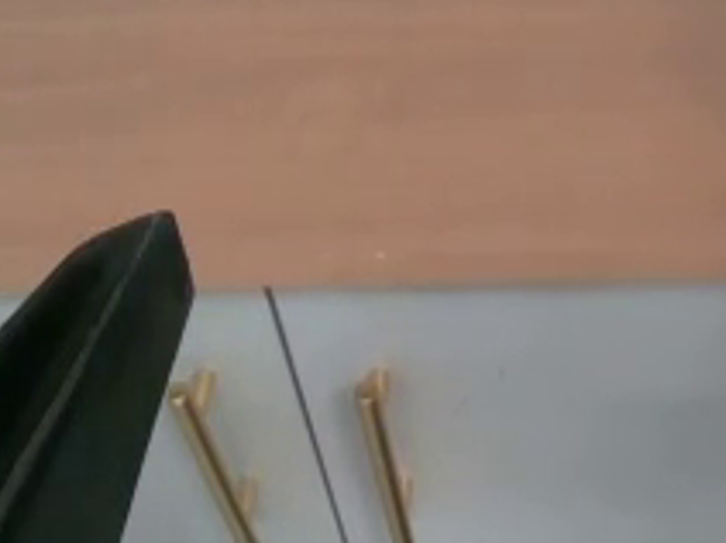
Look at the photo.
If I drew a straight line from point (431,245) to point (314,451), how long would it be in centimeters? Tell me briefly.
The distance from point (431,245) to point (314,451) is 18 centimetres.
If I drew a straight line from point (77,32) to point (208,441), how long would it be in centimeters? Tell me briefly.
The distance from point (77,32) to point (208,441) is 20 centimetres.
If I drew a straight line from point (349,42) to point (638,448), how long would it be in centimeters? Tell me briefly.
The distance from point (349,42) to point (638,448) is 24 centimetres.
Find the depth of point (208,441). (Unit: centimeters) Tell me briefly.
The z-distance from the camera to point (208,441) is 51 centimetres.
